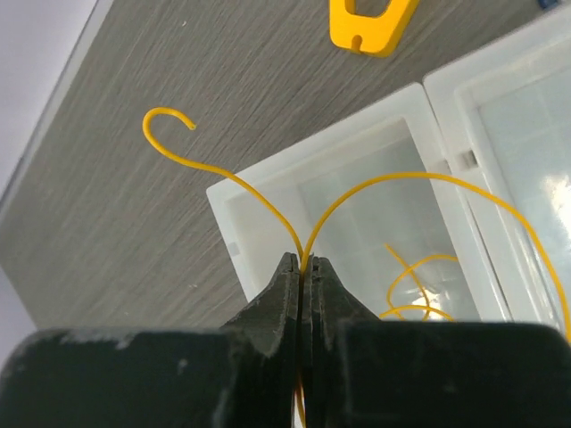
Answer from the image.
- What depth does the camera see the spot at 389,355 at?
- 1.2 inches.
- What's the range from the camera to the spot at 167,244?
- 13.7 inches.
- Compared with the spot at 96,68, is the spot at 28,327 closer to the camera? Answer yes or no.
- No.
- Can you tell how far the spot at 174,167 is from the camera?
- 12.8 inches.
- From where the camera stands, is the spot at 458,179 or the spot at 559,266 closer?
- The spot at 458,179.
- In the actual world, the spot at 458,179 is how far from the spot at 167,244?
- 10.7 inches.
